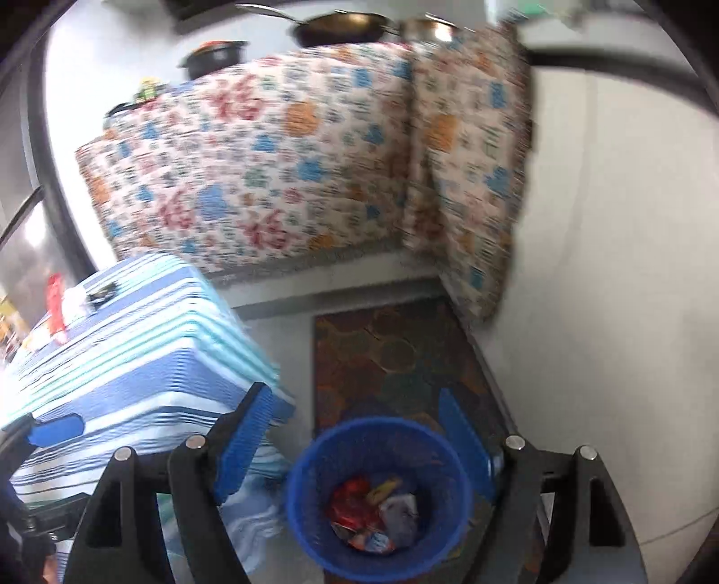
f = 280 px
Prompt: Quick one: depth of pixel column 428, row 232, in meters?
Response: About 0.654 meters from the camera.

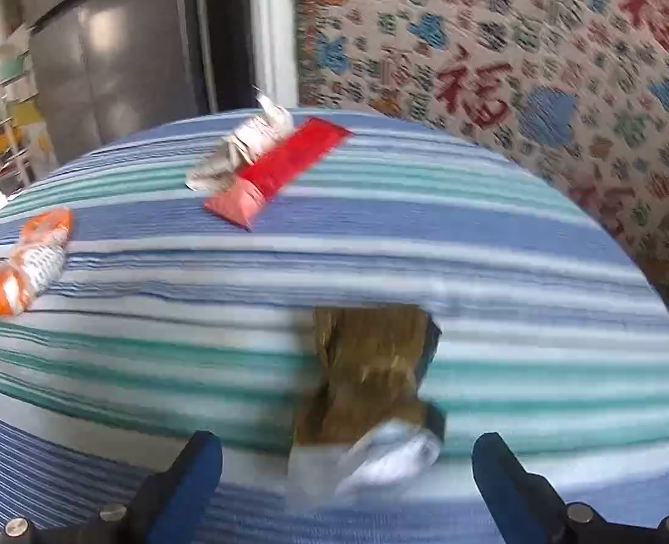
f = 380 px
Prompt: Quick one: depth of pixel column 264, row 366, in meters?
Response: About 0.148 meters from the camera.

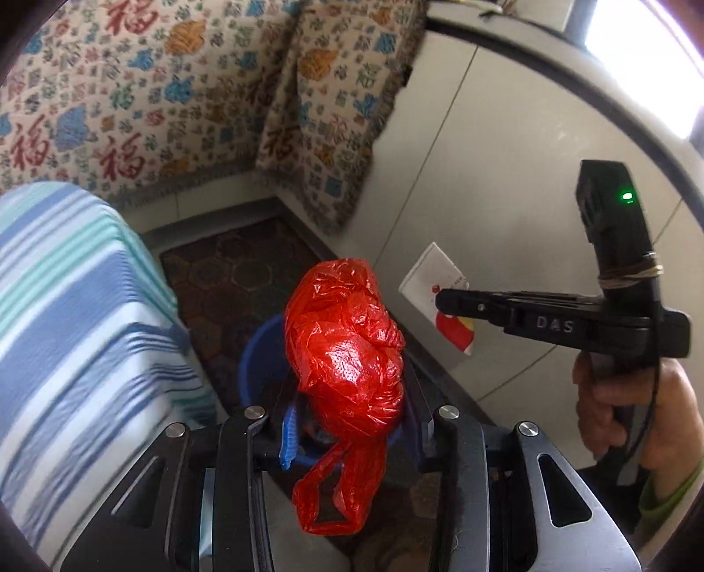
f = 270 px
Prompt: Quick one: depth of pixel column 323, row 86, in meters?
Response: About 0.473 meters from the camera.

